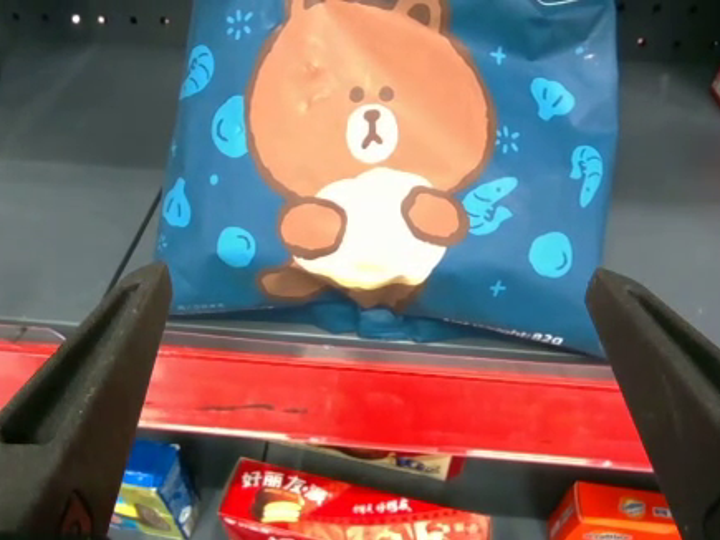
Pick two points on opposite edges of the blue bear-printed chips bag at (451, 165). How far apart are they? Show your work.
Actual size ~ 16.5 cm
Endpoints: (173, 146), (609, 177)
Size in pixels = sqrt((609 - 173)**2 + (177 - 146)**2) = 437 px
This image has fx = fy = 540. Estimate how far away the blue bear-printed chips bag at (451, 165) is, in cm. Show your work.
Depth = focal length * actual size / size in pixels = 540 * 16.5 / 437 = 20.4 cm
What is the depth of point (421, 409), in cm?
23.7
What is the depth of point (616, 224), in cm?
28.7
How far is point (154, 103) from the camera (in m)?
0.37
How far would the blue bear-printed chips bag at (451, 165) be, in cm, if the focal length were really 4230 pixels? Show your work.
Depth = focal length * actual size / size in pixels = 4230 * 16.5 / 437 = 159.7 cm
